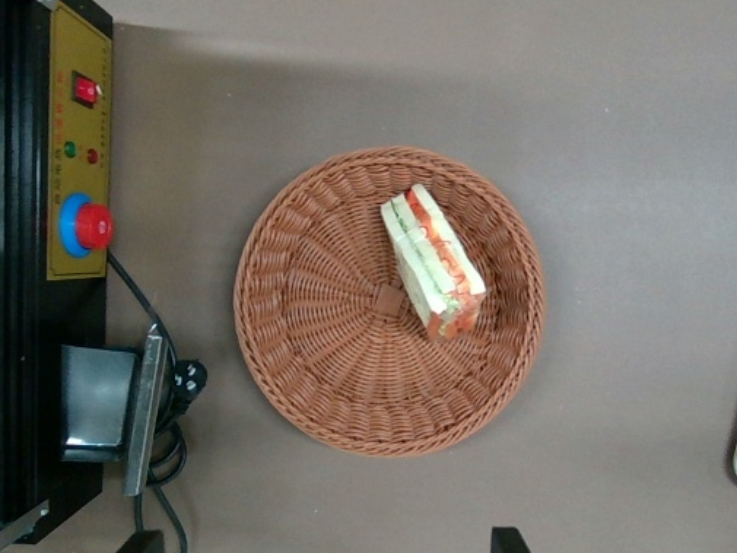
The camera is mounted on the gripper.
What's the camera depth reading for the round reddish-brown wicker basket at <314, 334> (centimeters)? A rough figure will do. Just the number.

57

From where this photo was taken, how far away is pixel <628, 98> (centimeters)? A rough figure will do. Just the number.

57

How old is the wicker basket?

I can't tell the basket's age from a photo.

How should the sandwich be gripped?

Grip it gently by its sides so the soft bread and filling aren't crushed.

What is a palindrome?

A palindrome is a word or phrase that reads the same forwards and backwards.

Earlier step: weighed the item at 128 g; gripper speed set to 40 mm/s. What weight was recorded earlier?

The recorded weight was 128 g.

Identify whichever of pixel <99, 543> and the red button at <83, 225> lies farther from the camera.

pixel <99, 543>

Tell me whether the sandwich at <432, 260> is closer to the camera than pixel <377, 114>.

Yep.

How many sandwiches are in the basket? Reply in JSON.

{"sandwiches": 1}

